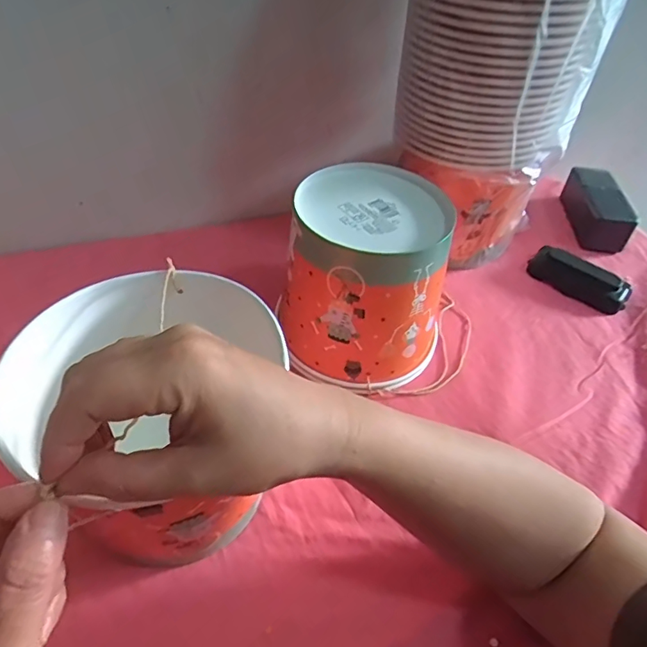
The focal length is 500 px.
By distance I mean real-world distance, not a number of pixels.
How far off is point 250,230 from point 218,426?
0.46 metres

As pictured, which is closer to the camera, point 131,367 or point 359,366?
point 131,367

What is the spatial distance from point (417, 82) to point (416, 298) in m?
0.21

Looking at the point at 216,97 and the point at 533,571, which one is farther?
the point at 216,97

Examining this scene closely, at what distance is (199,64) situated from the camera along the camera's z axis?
1.783 ft

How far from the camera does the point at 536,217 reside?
0.67 m

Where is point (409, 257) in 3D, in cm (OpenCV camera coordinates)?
(6.2, -4.8, 36.4)

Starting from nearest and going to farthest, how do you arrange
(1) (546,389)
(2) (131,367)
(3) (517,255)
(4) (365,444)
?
(2) (131,367), (4) (365,444), (1) (546,389), (3) (517,255)

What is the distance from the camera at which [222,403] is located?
187mm

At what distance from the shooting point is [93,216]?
1.869 ft

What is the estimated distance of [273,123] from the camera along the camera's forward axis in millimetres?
572

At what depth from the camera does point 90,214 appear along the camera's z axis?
568mm

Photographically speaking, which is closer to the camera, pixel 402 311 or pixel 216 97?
pixel 402 311

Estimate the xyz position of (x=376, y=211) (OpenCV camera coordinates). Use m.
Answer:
(0.044, -0.093, 0.414)

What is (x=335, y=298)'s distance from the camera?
15.41 inches

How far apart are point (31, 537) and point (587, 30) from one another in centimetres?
49.3

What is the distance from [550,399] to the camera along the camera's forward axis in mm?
451

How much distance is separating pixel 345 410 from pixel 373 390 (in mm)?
222

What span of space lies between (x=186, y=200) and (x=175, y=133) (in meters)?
0.08

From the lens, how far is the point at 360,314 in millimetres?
394

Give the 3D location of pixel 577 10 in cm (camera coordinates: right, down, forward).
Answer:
(19.6, -24.2, 38.8)

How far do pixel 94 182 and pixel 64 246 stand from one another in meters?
0.08

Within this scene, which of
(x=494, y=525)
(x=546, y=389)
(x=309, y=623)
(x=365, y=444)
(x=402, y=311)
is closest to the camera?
(x=365, y=444)
